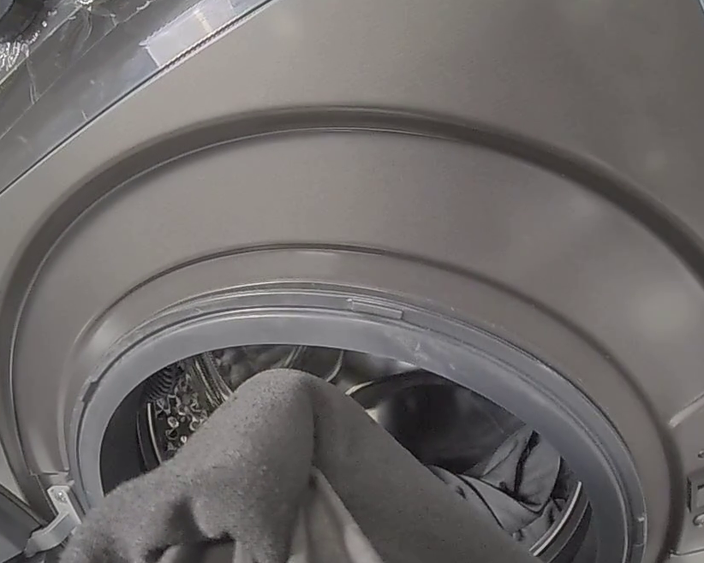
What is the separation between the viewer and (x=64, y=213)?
17.9 cm

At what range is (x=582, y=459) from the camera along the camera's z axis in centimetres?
17.7

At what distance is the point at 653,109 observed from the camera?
12.7 cm

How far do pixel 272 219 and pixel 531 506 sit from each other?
1.358 ft

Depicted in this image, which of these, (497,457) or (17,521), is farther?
(497,457)

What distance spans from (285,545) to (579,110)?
0.465 feet

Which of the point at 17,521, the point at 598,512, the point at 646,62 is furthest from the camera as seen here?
the point at 17,521

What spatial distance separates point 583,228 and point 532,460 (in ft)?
1.364

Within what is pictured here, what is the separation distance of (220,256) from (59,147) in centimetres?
8.9

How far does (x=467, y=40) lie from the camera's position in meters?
0.128

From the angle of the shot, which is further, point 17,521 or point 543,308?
point 17,521

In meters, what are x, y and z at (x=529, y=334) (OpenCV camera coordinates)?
(0.068, 0.021, 0.169)

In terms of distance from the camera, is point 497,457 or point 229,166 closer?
point 229,166

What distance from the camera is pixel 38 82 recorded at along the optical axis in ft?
0.493

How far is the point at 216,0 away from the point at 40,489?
354 millimetres

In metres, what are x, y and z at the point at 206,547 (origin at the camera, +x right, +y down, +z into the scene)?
(-0.023, 0.047, 0.069)

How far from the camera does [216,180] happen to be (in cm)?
16.7

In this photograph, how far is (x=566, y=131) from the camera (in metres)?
0.134

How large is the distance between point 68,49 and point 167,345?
139 millimetres

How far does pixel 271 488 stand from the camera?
0.249 ft

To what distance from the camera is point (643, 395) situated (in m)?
0.169

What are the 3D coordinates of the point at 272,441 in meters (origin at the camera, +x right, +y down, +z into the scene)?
(-0.015, 0.032, 0.085)

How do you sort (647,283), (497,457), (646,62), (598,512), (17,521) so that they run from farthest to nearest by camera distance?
(497,457), (17,521), (598,512), (647,283), (646,62)
